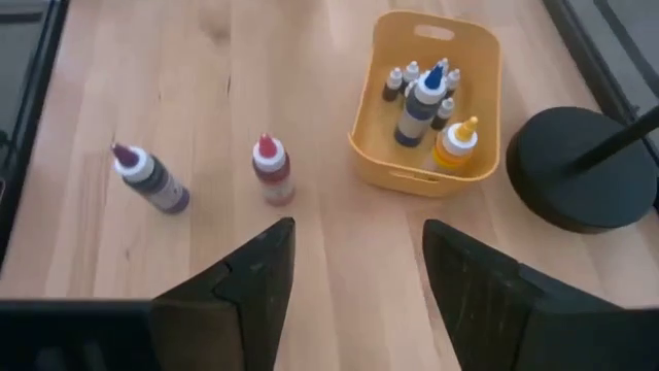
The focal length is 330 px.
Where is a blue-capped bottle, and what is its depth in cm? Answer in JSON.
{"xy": [424, 98], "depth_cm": 32.3}
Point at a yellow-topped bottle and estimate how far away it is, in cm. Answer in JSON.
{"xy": [456, 140], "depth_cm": 29.7}
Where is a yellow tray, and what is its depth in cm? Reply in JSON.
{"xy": [415, 36], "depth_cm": 40.5}
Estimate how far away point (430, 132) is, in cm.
40.8
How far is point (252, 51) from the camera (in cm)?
45.8
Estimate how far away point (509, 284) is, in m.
0.066
